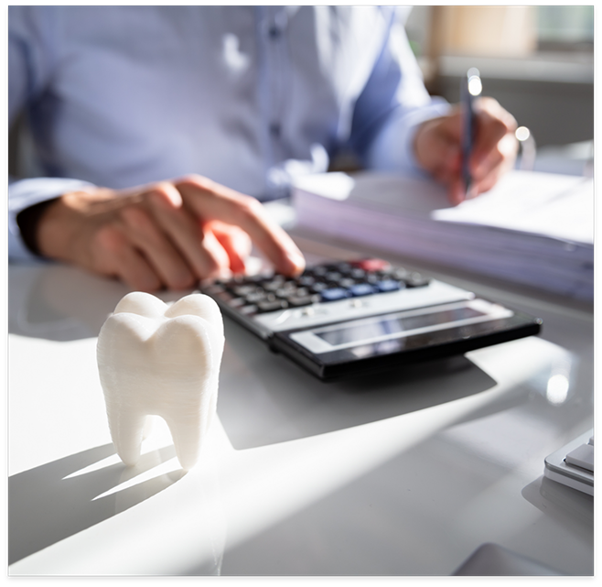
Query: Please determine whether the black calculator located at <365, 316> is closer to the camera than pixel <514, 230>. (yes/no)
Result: Yes
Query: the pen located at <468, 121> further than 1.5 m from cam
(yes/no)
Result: No
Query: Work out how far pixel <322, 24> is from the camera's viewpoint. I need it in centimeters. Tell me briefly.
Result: The distance from the camera to pixel <322, 24> is 89.6 cm.
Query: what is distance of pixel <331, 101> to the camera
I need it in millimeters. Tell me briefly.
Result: The depth of pixel <331, 101> is 933 mm.
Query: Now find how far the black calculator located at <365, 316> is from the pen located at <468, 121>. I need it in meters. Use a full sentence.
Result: The segment joining the pen located at <468, 121> and the black calculator located at <365, 316> has a length of 0.284 m.
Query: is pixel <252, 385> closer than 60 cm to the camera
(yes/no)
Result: Yes
